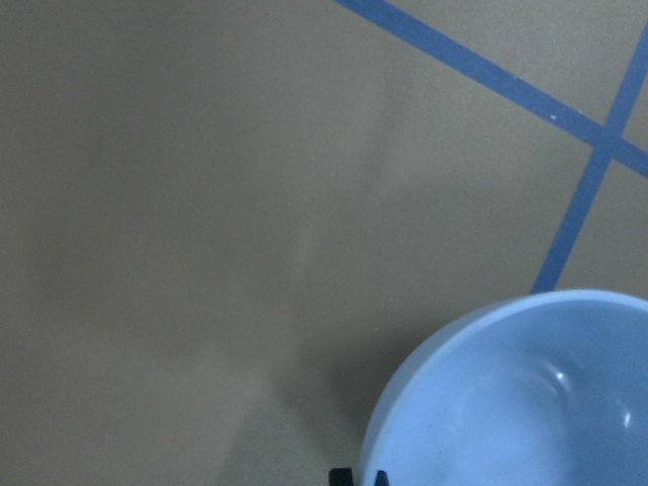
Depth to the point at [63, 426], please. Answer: ~173 millimeters.
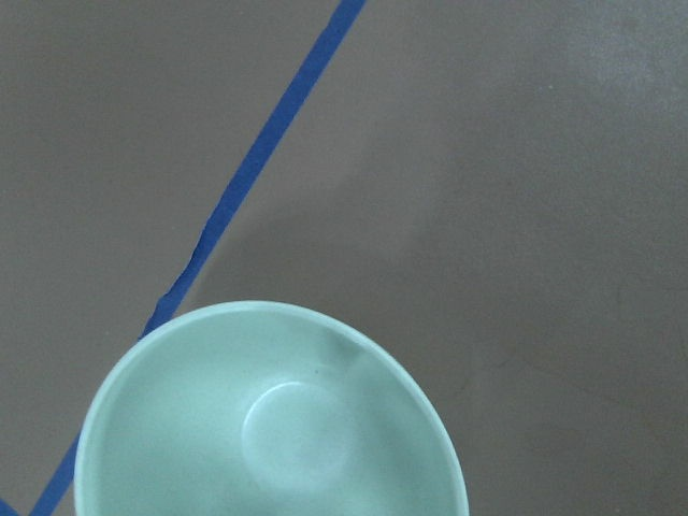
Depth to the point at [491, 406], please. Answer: ~200 millimeters.
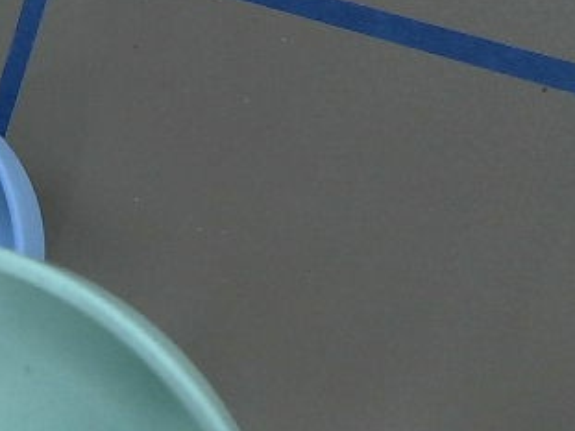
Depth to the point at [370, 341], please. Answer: ~319 millimeters.
